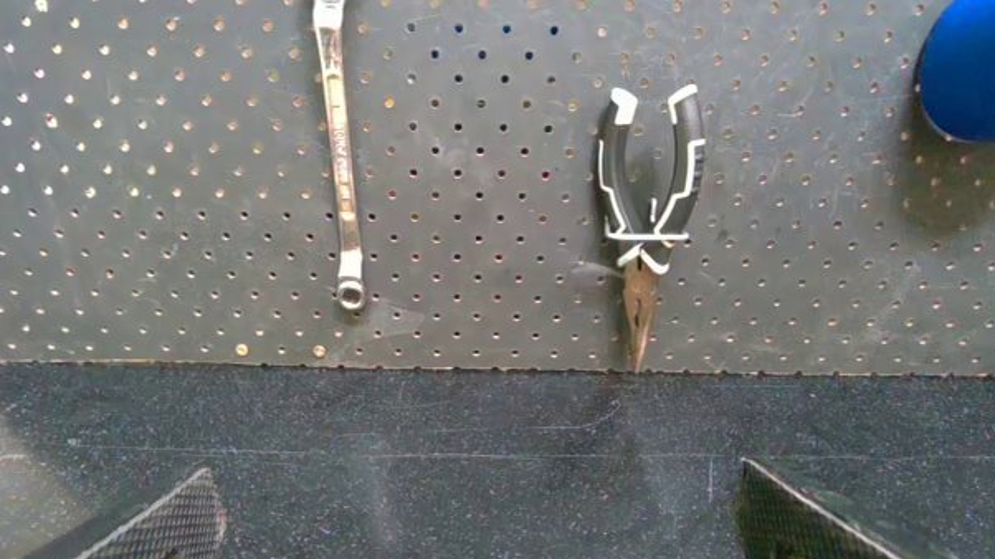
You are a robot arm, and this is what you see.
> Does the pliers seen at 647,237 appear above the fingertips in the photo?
yes
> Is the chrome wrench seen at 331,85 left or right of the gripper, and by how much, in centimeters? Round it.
9 cm left
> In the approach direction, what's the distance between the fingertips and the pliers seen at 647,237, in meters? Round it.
0.21 m
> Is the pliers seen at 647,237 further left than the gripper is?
no
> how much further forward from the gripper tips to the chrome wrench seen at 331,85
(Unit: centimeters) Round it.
23 cm
